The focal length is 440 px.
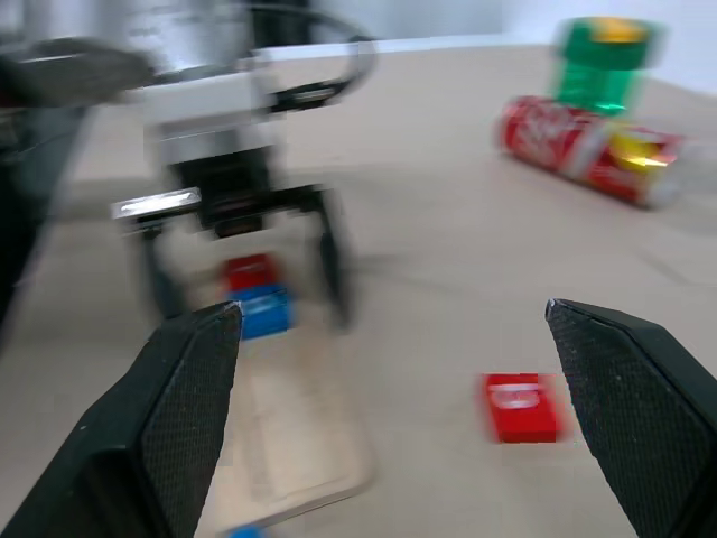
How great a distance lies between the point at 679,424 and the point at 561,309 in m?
0.037

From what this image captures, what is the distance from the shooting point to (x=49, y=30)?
0.203 meters

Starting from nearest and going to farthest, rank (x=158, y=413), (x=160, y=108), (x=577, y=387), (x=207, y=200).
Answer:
(x=158, y=413) < (x=577, y=387) < (x=160, y=108) < (x=207, y=200)

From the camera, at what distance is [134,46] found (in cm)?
21.0

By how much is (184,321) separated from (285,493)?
0.112 metres

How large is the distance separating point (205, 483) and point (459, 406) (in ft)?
0.461

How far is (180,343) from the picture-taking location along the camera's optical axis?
0.235 ft

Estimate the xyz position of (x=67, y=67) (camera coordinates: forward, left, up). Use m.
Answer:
(0.211, 0.138, 0.097)

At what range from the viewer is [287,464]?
0.173 meters

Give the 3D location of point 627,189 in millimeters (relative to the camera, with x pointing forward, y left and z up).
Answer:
(330, -207, 59)

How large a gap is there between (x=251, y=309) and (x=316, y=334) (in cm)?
3.6

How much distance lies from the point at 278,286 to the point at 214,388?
0.545 feet

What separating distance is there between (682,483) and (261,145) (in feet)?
0.542

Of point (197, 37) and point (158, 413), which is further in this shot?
point (197, 37)

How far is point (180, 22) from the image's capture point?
0.212 meters

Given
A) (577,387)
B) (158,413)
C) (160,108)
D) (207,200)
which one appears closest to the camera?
(158,413)

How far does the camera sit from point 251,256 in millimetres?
269

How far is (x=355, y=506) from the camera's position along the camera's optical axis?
0.530ft

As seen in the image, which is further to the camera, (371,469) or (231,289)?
(231,289)

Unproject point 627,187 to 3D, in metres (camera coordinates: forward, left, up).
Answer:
(0.330, -0.207, 0.061)

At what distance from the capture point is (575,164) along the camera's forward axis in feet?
1.162

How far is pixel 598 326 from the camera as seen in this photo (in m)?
0.081
